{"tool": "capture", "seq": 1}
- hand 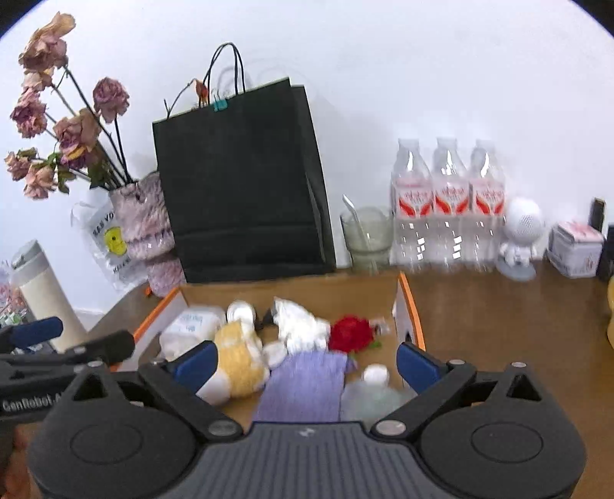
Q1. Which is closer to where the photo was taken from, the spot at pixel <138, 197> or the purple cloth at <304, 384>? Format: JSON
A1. {"answer": "purple cloth at <304, 384>"}

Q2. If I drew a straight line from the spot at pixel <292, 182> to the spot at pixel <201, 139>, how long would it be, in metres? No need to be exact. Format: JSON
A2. {"answer_m": 0.16}

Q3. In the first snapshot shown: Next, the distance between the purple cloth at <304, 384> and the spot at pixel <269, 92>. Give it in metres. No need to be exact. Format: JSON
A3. {"answer_m": 0.35}

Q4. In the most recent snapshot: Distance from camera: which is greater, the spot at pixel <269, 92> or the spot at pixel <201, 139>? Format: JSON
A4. {"answer": "spot at pixel <201, 139>"}

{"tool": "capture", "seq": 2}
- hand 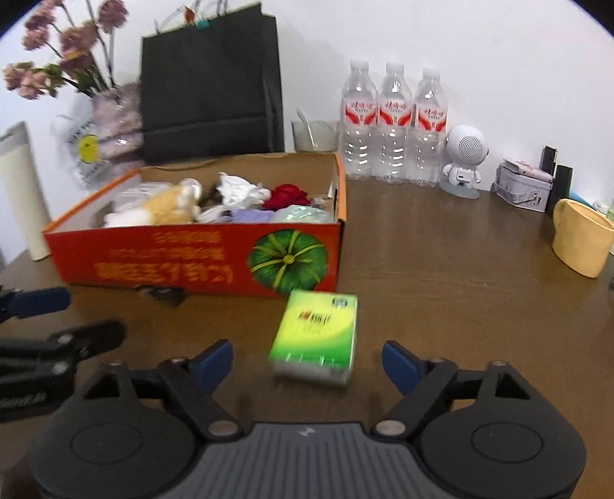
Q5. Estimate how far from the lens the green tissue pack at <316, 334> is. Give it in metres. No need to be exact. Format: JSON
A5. {"answer_m": 0.17}

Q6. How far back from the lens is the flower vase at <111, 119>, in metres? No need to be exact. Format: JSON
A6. {"answer_m": 0.39}

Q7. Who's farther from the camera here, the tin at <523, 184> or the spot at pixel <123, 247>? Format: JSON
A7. {"answer": "tin at <523, 184>"}

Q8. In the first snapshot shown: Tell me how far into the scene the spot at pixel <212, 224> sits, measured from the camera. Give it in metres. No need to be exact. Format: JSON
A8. {"answer_m": 0.42}

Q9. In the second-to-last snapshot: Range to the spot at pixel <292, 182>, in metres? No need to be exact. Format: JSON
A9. {"answer_m": 0.36}

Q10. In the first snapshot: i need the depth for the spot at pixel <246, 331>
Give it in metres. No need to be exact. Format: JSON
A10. {"answer_m": 0.32}

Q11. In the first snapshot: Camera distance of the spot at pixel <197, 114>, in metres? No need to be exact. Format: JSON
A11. {"answer_m": 0.35}

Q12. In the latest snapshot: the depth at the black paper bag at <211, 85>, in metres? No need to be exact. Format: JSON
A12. {"answer_m": 0.36}

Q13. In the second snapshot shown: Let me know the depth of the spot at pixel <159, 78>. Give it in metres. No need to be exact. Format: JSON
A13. {"answer_m": 0.36}

